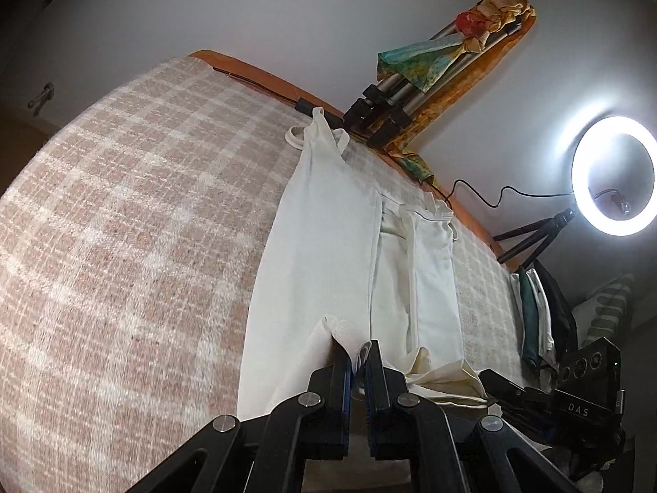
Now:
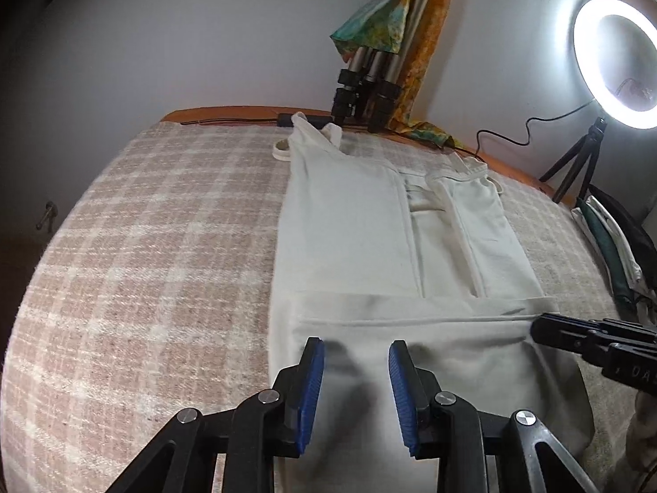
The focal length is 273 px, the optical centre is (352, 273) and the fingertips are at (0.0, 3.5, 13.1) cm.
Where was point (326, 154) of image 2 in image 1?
[331, 157]
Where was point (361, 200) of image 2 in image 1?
[346, 208]
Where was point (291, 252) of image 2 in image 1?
[283, 231]
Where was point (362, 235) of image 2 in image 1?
[339, 238]
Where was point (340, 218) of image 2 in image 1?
[327, 217]
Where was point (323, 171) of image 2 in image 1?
[325, 171]
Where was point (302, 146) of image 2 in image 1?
[313, 140]
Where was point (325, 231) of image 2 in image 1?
[313, 224]
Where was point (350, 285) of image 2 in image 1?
[320, 275]
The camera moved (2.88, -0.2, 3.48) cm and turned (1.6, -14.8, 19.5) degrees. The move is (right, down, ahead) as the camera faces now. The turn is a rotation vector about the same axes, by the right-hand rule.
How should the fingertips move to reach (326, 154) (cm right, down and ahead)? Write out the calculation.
Same point in image 1: (331, 157)
Lens distortion: too large to triangulate
Depth by eye ~ 22.0 cm
Right of the camera ~ -2.3 cm
Down from the camera ~ -10.3 cm
Offset = (right, down, depth) - fingertips = (-2.3, -10.3, 22.0) - (0.0, 3.5, 13.1) = (-2.3, -13.8, 8.9) cm
Between the fingers? no
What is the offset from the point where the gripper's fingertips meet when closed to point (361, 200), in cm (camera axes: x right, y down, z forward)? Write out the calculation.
Same point in image 1: (346, 208)
Lens distortion: small
With the camera's turn undone = (346, 208) rotated by (-1.6, 14.8, -19.5) degrees = (395, 209)
Parallax in x = 395 - 361 = 34 px
Pixels from centre = 395 - 352 = 43 px
Depth = (focal length * move right - pixels from centre * move ahead) / parallax = (273 * 2.88 - 43 * 3.48) / 34 = (786.24 - 149.64) / 34 = 636.6 / 34 = 18.7 cm
Right of the camera = (x - centre x) * depth / focal length = (361 - 352) * 18.7 / 273 = 0.6 cm
Down from the camera = (y - centre y) * depth / focal length = (200 - 273) * 18.7 / 273 = -5.0 cm
Offset = (right, down, depth) - fingertips = (0.6, -5.0, 18.7) - (0.0, 3.5, 13.1) = (0.6, -8.5, 5.6) cm
Between the fingers? no
